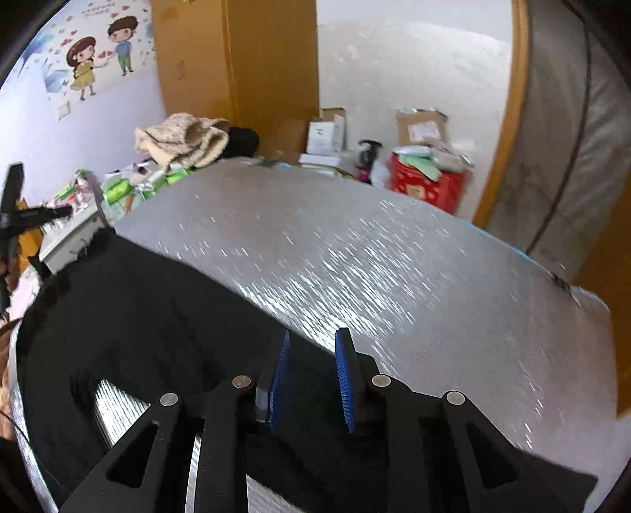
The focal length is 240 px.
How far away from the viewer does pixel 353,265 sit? In camera coordinates, pixel 353,265 has a depth of 260 mm.
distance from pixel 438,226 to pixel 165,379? The distance from pixel 438,226 to pixel 165,379 is 366 mm.
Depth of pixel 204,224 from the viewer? Pixel 204,224 appears at a camera distance of 325 mm.
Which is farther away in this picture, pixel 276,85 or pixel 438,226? Of pixel 276,85 and pixel 438,226, the one with the larger depth is pixel 276,85.
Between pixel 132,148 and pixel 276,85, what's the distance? As the crow flies, pixel 132,148 to pixel 276,85 is 1001 mm.
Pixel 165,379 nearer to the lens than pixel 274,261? Yep
